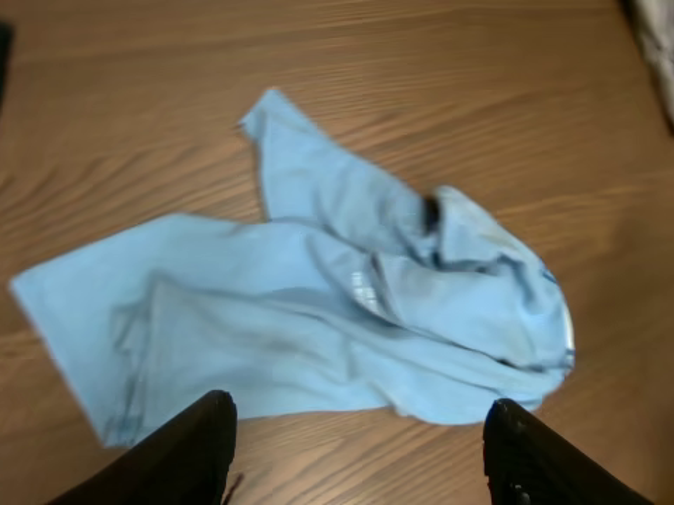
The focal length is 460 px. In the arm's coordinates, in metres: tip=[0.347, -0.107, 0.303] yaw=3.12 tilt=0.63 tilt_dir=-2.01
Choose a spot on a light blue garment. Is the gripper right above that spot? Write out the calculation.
Light blue garment: at (372, 302)
Where the gripper would land: (258, 332)
Error right in the image ≈ 0.090 m
Error up in the image ≈ 0.027 m
Image right, in the arm's axes = (cos(yaw), sin(yaw)) = (cos(3.12), sin(3.12)) = (-1.000, 0.022)
Image up, in the arm's axes = (-sin(yaw), cos(yaw)) = (-0.022, -1.000)
Move = error right · image right + error up · image up = 0.090 · (-1.000, 0.022) + 0.027 · (-0.022, -1.000) = (-0.091, -0.025) m
Target = tip + move = (0.347, -0.107) + (-0.091, -0.025) = (0.256, -0.132) m
Length of the move = √((-0.091)² + (-0.025)²) = 0.094 m
Lined up (within 0.02 m)? 0.094 ≥ 0.02, so no
